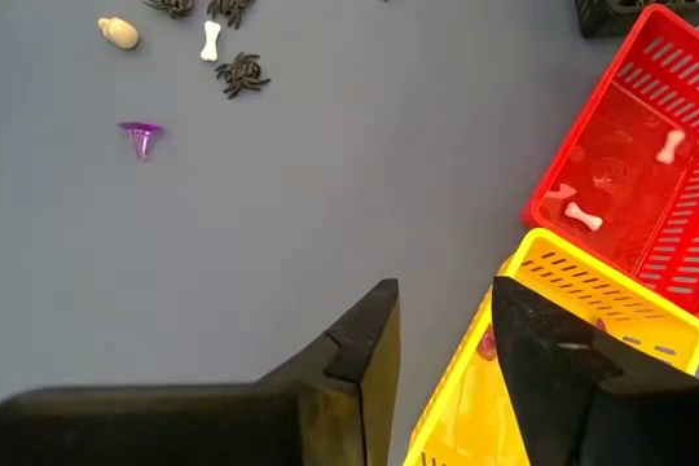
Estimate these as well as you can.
### For the longest reach from an image edge to the white bone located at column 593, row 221, should the arm enter from the right or left edge?
left

### If the gripper needs to reach the white bone, does it go right or left from the camera's viewpoint?
right

